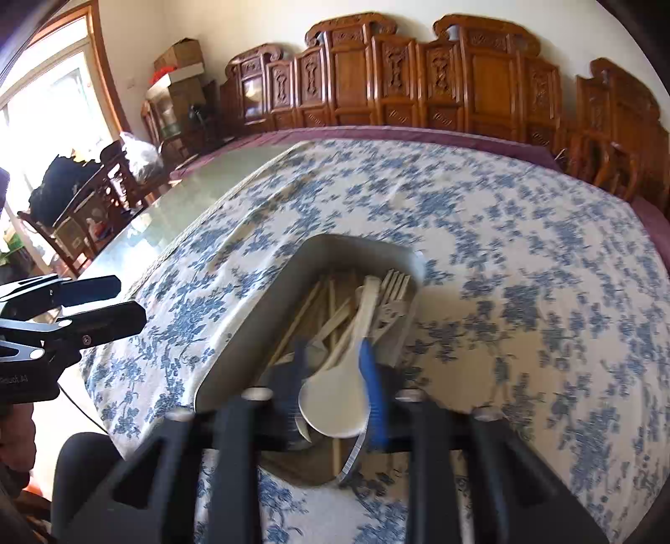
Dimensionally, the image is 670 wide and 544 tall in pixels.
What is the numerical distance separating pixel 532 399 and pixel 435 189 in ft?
1.149

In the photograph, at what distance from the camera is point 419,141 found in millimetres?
883

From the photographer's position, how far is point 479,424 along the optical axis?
0.064m

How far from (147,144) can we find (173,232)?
159.6 centimetres

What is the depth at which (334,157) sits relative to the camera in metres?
0.552

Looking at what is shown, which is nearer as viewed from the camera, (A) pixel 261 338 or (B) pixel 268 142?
(A) pixel 261 338

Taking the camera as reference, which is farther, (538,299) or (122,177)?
(122,177)

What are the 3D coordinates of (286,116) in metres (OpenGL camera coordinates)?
(-0.290, 1.018, -1.328)

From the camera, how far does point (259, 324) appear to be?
0.710ft

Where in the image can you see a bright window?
(45, 121)

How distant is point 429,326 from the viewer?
22.9cm

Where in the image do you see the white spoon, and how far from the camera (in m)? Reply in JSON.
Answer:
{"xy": [335, 401], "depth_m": 0.167}

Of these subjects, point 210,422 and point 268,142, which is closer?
point 210,422

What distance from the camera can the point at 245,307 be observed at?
0.279 metres

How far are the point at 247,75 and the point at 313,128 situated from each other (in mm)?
717

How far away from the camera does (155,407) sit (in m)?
0.205

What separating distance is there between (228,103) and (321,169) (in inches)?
63.01

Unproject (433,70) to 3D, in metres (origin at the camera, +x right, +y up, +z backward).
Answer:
(0.464, 0.985, -0.829)

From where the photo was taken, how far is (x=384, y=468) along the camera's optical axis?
0.152 metres
